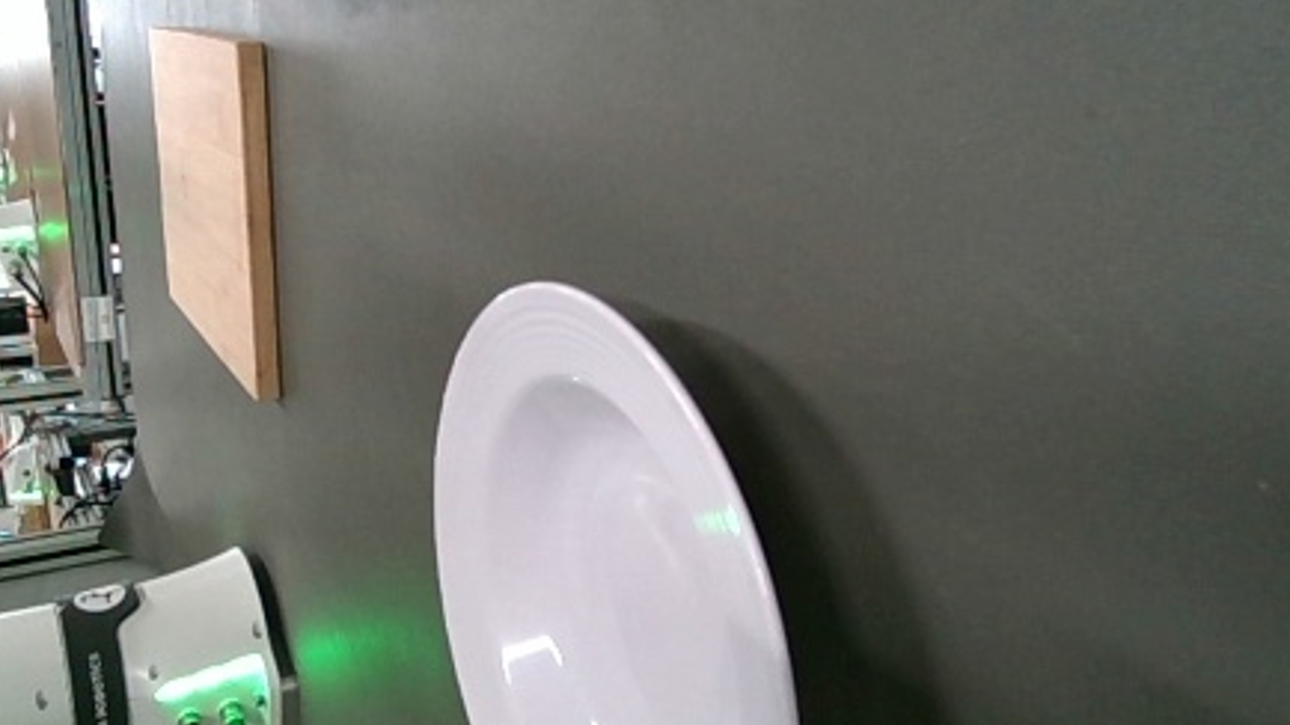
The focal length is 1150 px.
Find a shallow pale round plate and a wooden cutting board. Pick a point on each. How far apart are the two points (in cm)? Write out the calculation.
Shallow pale round plate: at (619, 655), depth ≈ 38.3 cm
Wooden cutting board: at (212, 75), depth ≈ 77.7 cm
Difference across the image ≈ 40.0 cm
Depth difference = 77.7 − 38.3 = 39.4 cm
Total distance = √(difference across the image² + depth difference²) = √(40.0² + 39.4²) = 56.1 cm
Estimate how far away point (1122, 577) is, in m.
0.220
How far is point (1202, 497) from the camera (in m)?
0.204
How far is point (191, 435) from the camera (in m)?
1.098
